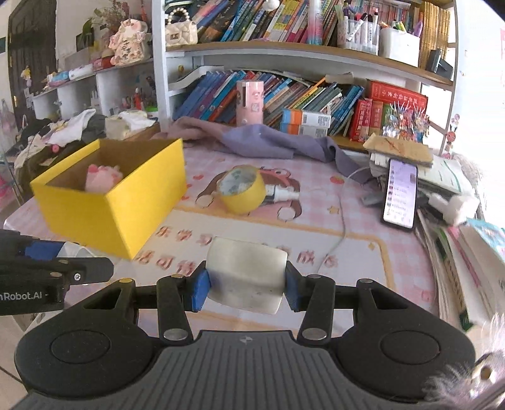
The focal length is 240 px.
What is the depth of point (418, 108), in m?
0.544
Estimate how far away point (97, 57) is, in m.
0.716
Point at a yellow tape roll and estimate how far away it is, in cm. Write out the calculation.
Pixel: (244, 200)
Edges: (222, 200), (262, 179)
Apparent span = sqrt((262 - 222)^2 + (200 - 179)^2) = 45 px
Real span ≈ 7.8 cm
Distance from the camera = focal length * real span / apparent span = 240 * 7.8 / 45 = 41.6 cm
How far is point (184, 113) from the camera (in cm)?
79.3
